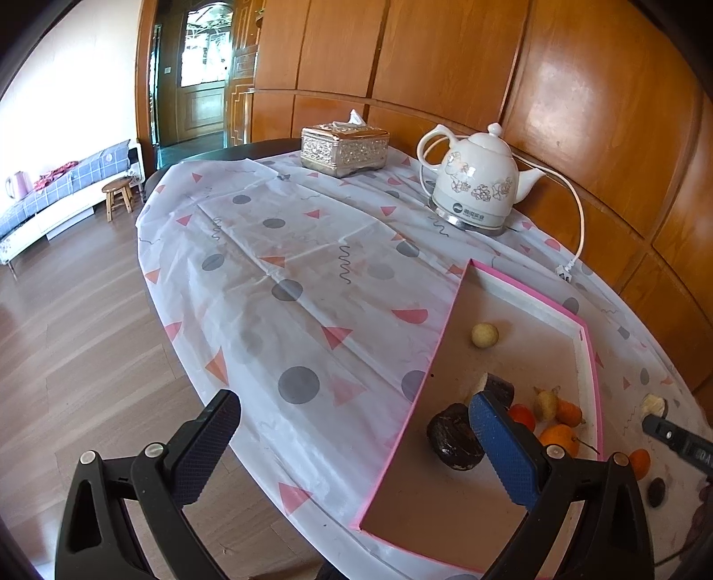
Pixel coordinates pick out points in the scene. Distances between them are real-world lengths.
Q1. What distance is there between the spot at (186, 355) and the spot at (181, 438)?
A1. 185 mm

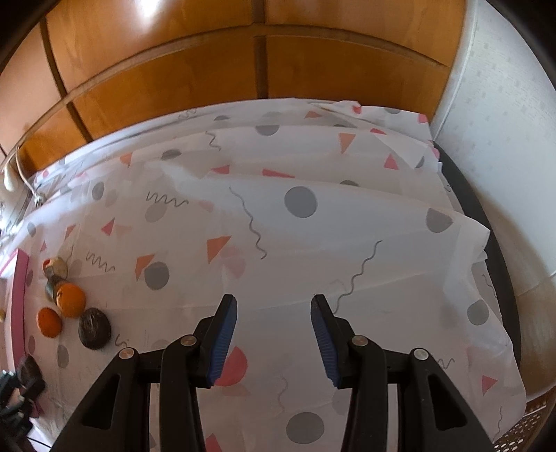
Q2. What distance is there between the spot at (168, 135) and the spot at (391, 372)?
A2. 388 mm

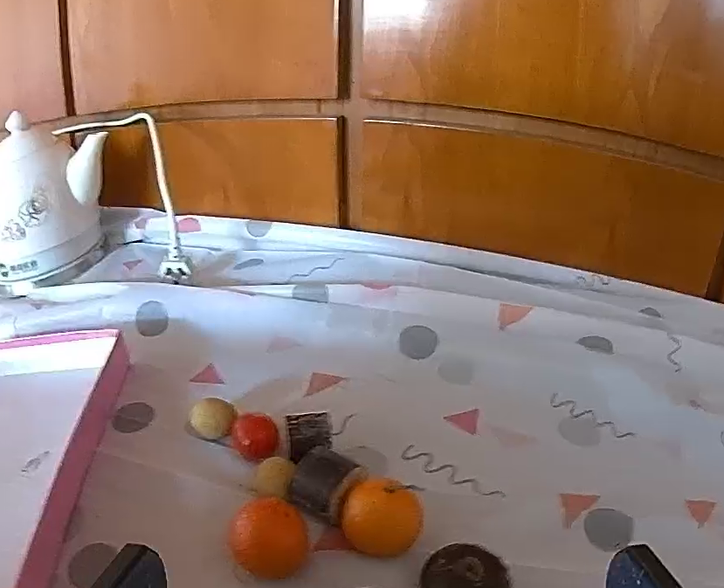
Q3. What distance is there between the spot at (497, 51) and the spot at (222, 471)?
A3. 408 mm

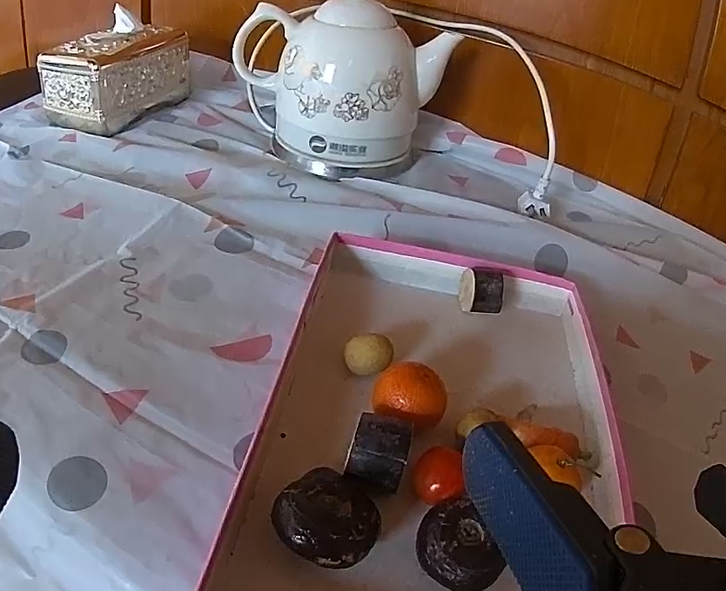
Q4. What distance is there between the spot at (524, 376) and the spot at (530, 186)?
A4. 307 mm

